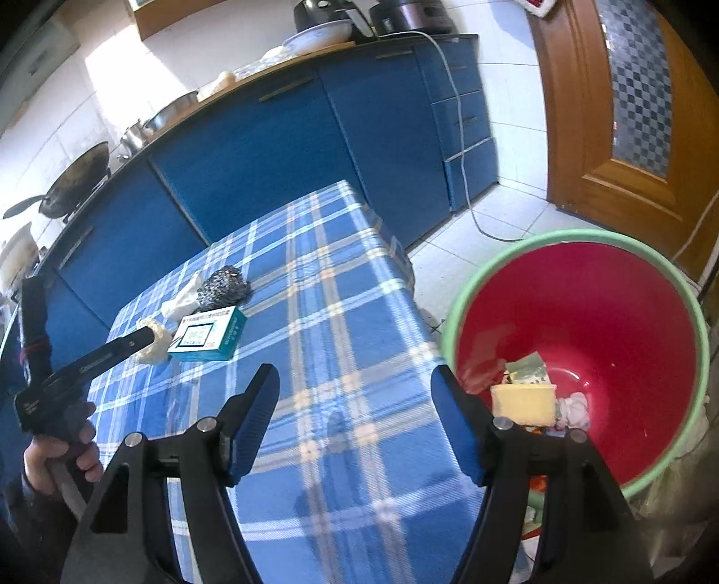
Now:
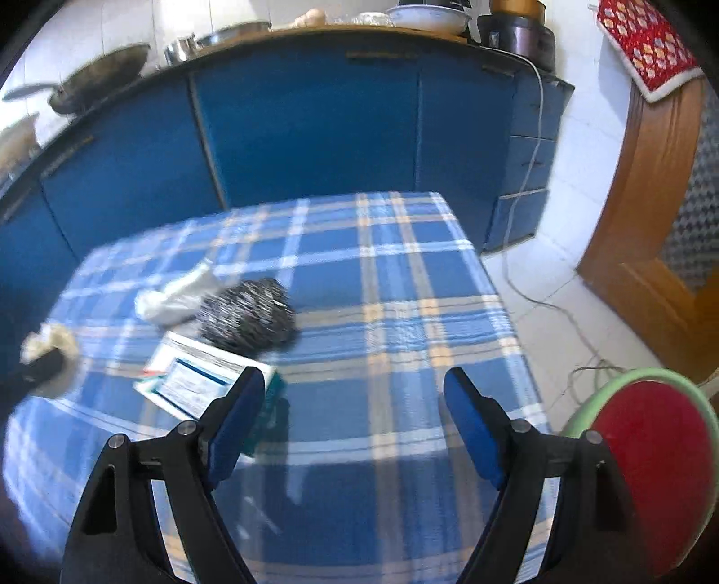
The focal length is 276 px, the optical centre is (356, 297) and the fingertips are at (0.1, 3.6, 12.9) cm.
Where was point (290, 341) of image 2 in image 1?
[247, 296]
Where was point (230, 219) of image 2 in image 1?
[211, 251]
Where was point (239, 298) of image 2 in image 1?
[213, 279]
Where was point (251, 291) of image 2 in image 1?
[218, 274]
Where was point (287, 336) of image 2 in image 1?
[245, 294]
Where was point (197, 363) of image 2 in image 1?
[199, 321]
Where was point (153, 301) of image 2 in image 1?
[170, 305]
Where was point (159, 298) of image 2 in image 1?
[173, 302]
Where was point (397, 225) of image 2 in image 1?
[311, 212]
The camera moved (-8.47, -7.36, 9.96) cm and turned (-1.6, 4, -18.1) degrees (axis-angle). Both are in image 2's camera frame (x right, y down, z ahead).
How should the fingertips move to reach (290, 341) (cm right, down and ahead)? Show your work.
In image 1: (247, 296)
Lens distortion: small
With the camera's turn undone = (247, 296) rotated by (1.6, -4, 18.1) degrees = (231, 250)
Shift in y = 250 - 341 = -91 px
Pixels from centre = 250 - 297 = -47 px
Depth = (focal length × move down - pixels from centre × move ahead) / shift = (276 × (-7.36) - (-47) × 9.96) / (-91) = (-2031.36 - (-468.12)) / (-91) = -1563.24 / (-91) = 17.2 cm
Right of the camera = (x - centre x) × depth / focal length = (290 - 356) × 17.2 / 276 = -4.1 cm
Down from the camera = (y - centre y) × depth / focal length = (341 - 297) × 17.2 / 276 = 2.7 cm
From the fingertips = (right, down, depth) - fingertips = (-4.1, 2.7, 17.2) - (0.1, 3.6, 12.9) = (-4.2, -0.9, 4.3) cm
Would closing now pinch that exact spot? no
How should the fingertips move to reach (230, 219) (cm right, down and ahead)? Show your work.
In image 1: (211, 251)
Lens distortion: too large to triangulate
Depth ≈ 29.2 cm
Right of the camera ≈ -14.8 cm
Down from the camera ≈ -9.1 cm
From the fingertips = (right, down, depth) - fingertips = (-14.8, -9.1, 29.2) - (0.1, 3.6, 12.9) = (-14.9, -12.7, 16.3) cm
Would closing now pinch that exact spot? no
